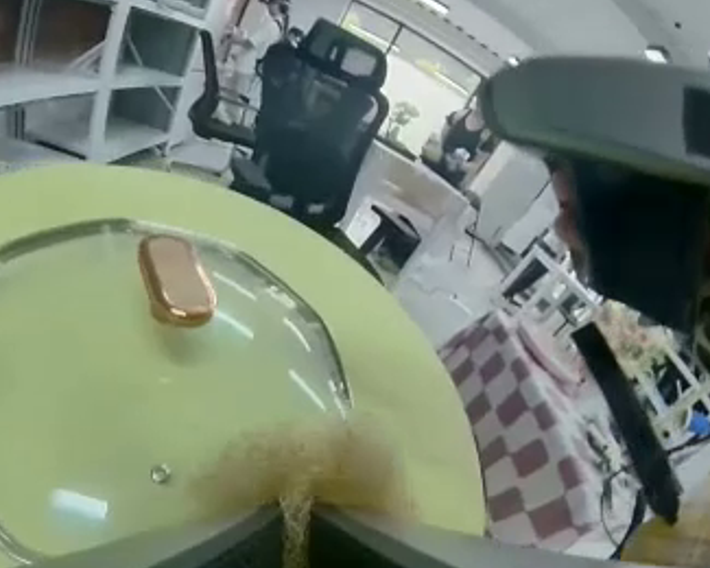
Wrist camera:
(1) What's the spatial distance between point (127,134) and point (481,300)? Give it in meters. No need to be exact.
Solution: 3.6 meters
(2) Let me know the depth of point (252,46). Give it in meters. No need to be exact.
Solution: 2.8 meters
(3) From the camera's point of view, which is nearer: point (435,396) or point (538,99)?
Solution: point (538,99)
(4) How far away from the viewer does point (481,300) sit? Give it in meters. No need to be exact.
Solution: 3.6 meters
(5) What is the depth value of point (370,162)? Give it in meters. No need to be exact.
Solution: 1.8 meters
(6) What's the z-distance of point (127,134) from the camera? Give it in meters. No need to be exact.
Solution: 1.9 meters
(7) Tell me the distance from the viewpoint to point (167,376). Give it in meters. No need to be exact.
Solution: 0.2 meters
